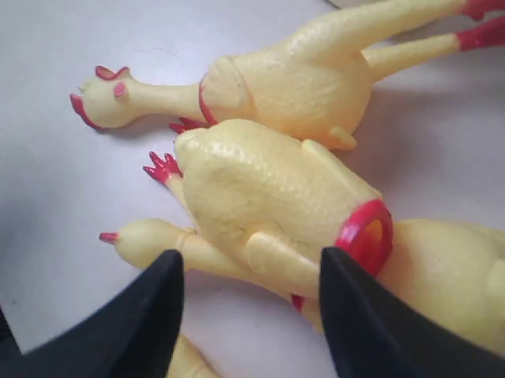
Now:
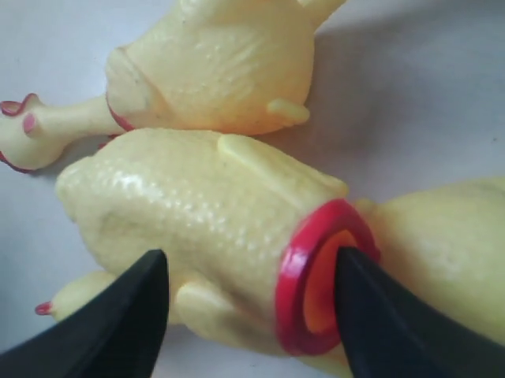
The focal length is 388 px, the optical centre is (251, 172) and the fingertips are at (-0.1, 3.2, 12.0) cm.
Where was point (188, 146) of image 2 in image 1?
[282, 139]
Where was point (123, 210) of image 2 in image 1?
[234, 169]
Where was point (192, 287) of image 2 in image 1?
[265, 234]
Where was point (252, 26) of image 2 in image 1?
[340, 71]
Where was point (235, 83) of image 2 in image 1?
[315, 107]
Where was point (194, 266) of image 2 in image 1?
[274, 218]
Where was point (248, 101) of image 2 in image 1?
[319, 122]
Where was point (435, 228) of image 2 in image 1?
[431, 239]
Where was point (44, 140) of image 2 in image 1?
[127, 107]
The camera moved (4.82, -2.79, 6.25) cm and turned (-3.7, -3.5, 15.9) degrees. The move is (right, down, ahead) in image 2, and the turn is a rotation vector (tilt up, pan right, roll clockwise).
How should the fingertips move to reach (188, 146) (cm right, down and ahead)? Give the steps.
Match in image 1: (282, 139)
Lens distortion: small
With the camera's turn undone = (282, 139) rotated by (3.7, 3.5, -15.9) degrees = (292, 103)
Shift in x = 292 - 188 = 104 px
Pixels from centre = 292 - 251 = 41 px
Depth = (focal length * move right - pixels from centre * move ahead) / shift = (388 * 4.82 - 41 * 6.25) / 104 = (1870.16 - 256.25) / 104 = 1613.91 / 104 = 15.5 cm
Right of the camera = (x - centre x) * depth / focal length = (188 - 251) * 15.5 / 388 = -2.5 cm
Down from the camera = (y - centre y) * depth / focal length = (146 - 172) * 15.5 / 388 = -1.0 cm
Offset = (right, down, depth) - fingertips = (-2.5, -1.0, 15.5) - (-0.1, 3.2, 12.0) = (-2.4, -4.2, 3.5) cm
Would the fingertips close on that exact spot? no
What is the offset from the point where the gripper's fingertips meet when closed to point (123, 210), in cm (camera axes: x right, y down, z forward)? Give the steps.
Match in image 1: (234, 169)
Lens distortion: small
With the camera's turn undone = (234, 169) rotated by (3.7, 3.5, -15.9) degrees = (254, 146)
Shift in x = 254 - 123 = 131 px
Pixels from centre = 254 - 251 = 3 px
Depth = (focal length * move right - pixels from centre * move ahead) / shift = (388 * 4.82 - 3 * 6.25) / 131 = (1870.16 - 18.75) / 131 = 1851.41 / 131 = 14.1 cm
Right of the camera = (x - centre x) * depth / focal length = (123 - 251) * 14.1 / 388 = -4.7 cm
Down from the camera = (y - centre y) * depth / focal length = (210 - 172) * 14.1 / 388 = 1.4 cm
Offset = (right, down, depth) - fingertips = (-4.7, 1.4, 14.1) - (-0.1, 3.2, 12.0) = (-4.6, -1.8, 2.1) cm
Would the fingertips close on that exact spot? no
